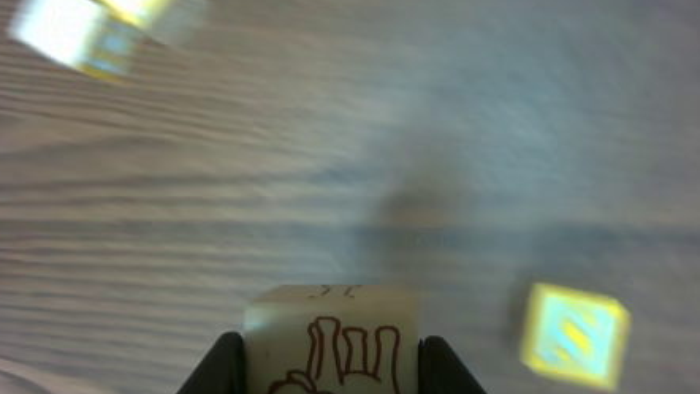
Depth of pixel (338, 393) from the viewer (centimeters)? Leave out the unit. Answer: 8.4
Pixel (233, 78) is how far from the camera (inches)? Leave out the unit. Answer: 9.1
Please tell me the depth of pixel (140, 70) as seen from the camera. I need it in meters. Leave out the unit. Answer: 0.238
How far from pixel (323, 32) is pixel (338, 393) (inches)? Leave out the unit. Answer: 6.9
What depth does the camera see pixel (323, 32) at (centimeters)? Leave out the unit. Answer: 22.4
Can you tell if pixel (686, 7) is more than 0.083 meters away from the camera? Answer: Yes
